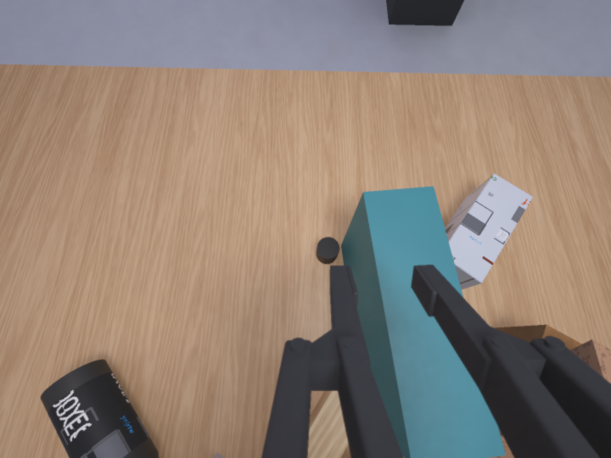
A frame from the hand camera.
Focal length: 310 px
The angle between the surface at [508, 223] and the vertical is 90 degrees.
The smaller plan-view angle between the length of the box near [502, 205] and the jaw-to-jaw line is 51 degrees.
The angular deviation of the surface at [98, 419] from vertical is 59 degrees.
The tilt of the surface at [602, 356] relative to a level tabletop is 29 degrees.
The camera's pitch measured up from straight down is 20 degrees.
